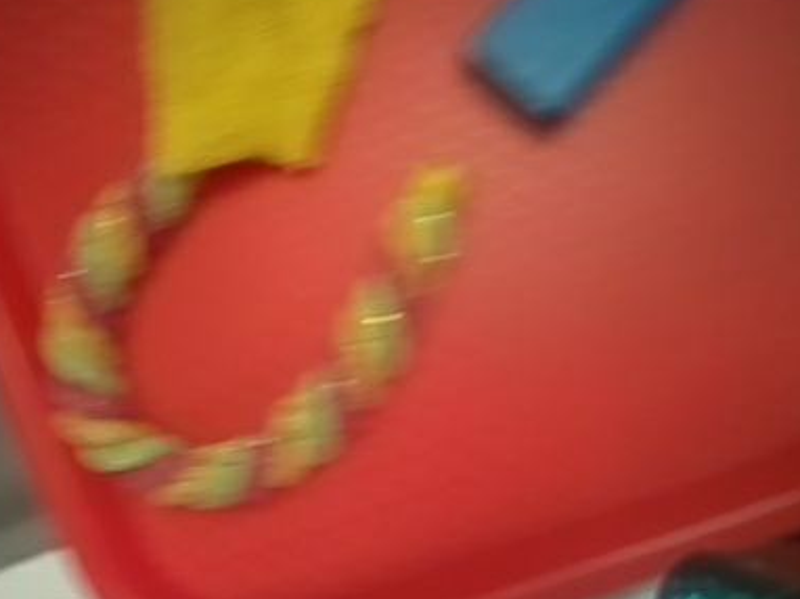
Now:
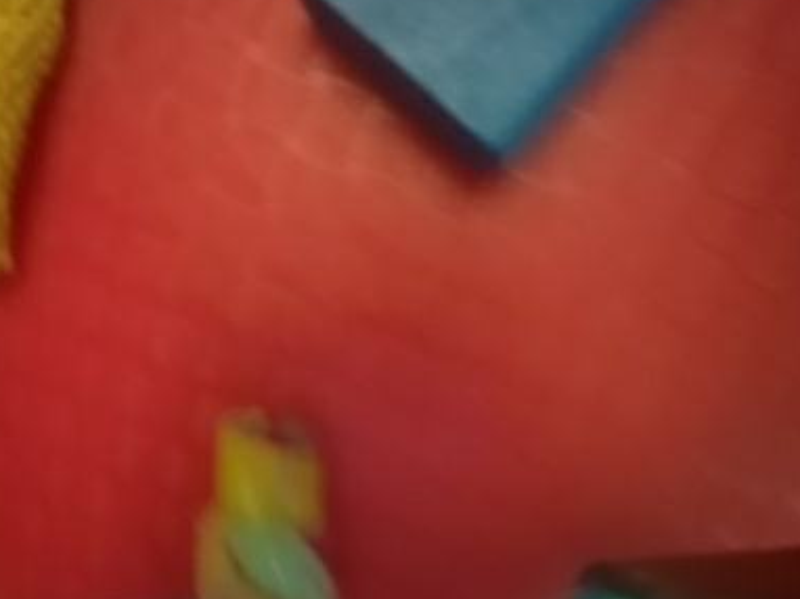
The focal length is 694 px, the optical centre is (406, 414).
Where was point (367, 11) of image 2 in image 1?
[495, 65]
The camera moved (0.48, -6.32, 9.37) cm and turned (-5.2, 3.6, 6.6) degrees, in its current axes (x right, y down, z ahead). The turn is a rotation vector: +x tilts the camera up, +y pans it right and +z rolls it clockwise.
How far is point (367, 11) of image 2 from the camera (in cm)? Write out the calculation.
In image 1: (495, 65)
Lens distortion: too large to triangulate
Estimated depth ≈ 7.1 cm
